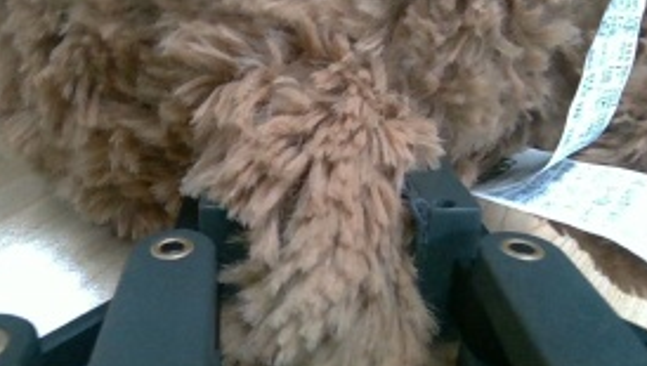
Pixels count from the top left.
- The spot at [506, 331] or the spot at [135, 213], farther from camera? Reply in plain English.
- It would be the spot at [135, 213].
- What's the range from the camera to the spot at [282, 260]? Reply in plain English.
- 7.6 cm, roughly.
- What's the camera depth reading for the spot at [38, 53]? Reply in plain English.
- The spot at [38, 53] sits about 9.3 cm away.
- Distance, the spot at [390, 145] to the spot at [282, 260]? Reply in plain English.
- Best guess: 2.7 cm.
